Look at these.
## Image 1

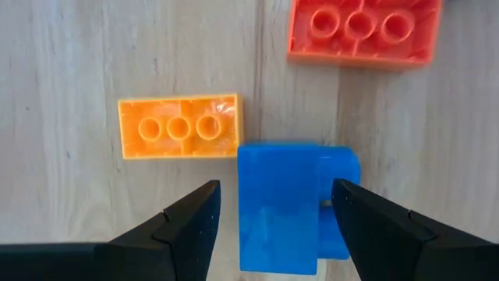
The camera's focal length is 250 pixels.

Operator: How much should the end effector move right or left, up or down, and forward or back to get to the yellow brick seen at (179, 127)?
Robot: To get to the yellow brick seen at (179, 127): 0.049m left, 0.017m up and 0.032m forward.
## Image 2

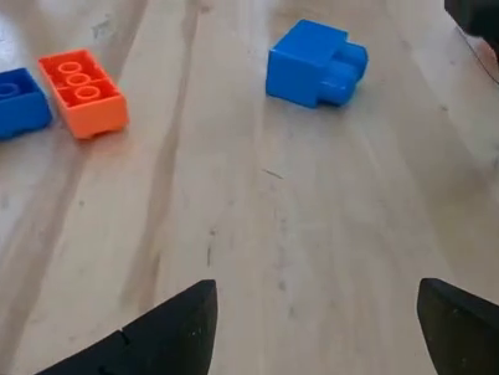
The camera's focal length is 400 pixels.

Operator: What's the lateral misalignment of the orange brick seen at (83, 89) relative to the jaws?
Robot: That's 0.123m left.
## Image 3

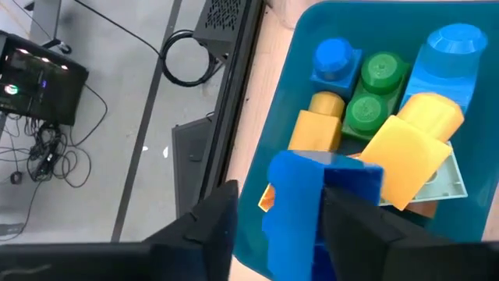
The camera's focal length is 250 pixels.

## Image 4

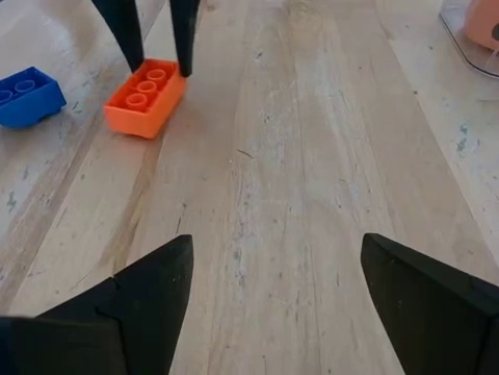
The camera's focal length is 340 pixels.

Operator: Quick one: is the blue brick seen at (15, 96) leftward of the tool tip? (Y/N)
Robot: Y
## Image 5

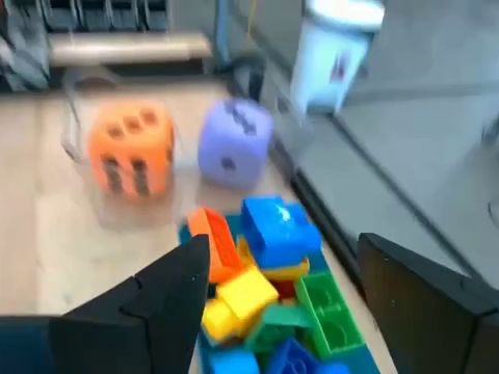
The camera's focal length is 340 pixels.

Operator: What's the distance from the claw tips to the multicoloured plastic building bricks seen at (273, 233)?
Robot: 0.169m away.
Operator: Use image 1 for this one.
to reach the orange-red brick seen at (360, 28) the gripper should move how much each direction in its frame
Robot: 0.039m right, 0.065m up and 0.029m forward in the hand's frame.
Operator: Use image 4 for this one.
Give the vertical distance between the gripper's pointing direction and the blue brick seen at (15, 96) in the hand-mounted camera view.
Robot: 0.036m up in the wrist view.
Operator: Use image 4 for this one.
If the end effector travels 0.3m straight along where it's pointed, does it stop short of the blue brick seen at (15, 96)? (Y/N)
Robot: N
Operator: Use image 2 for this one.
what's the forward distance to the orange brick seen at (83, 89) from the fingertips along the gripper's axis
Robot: Looks like 0.149m.
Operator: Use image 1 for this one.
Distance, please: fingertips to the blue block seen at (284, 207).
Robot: 0.016m in a straight line.
